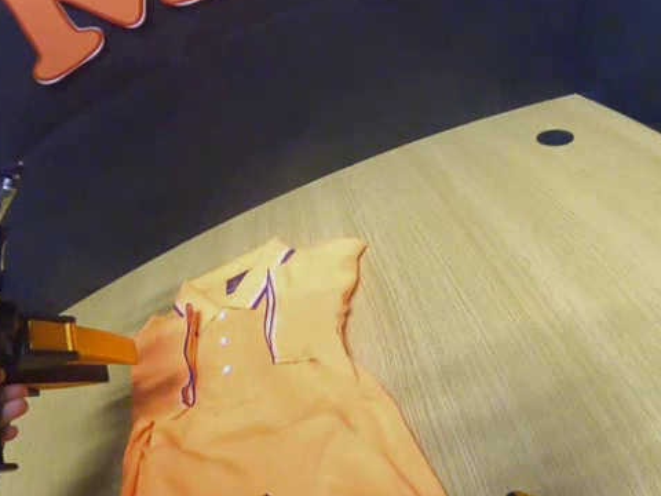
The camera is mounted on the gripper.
[request] Please tell me whether the shirt at (309, 460) or the spot at (226, 387) is farther from the camera.
[reply] the spot at (226, 387)
[request] What is the direct line distance between the shirt at (309, 460) and the spot at (81, 422)?
[reply] approximately 0.353 m
[request] What is the distance between the camera and the spot at (353, 19)?
[reply] approximately 0.489 m
[request] How much depth separates the spot at (88, 338) from the spot at (83, 98)?
[reply] approximately 0.180 m
[request] What's the z-distance of the spot at (515, 32) from the camera?
[reply] approximately 0.517 m
[request] quick check: the spot at (81, 422) or the spot at (62, 182) closer to cam?
[reply] the spot at (81, 422)
[request] From the spot at (353, 19), how far is the spot at (62, 182)?
[reply] approximately 0.481 m
